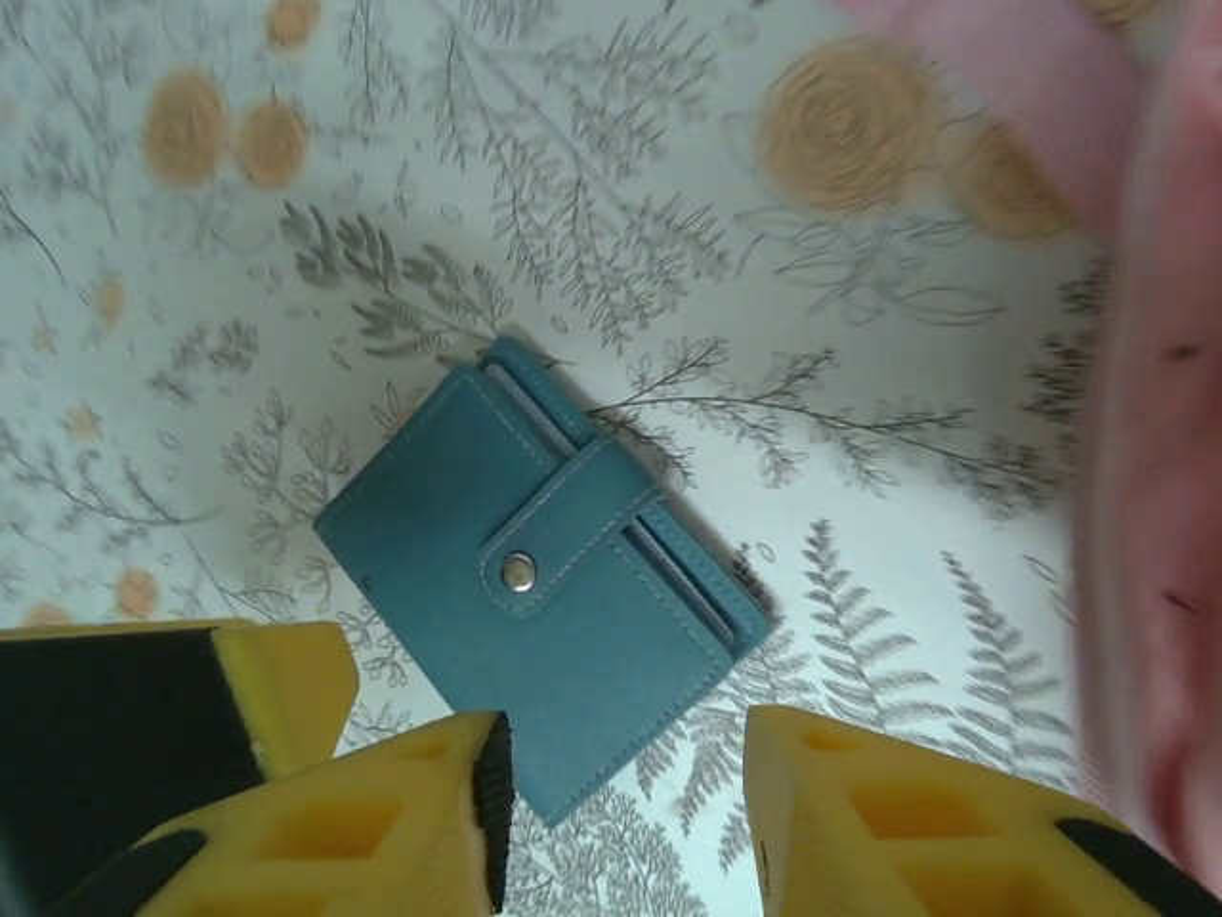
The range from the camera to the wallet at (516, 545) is 18.7 cm.
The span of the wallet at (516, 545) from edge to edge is 10.3 cm.
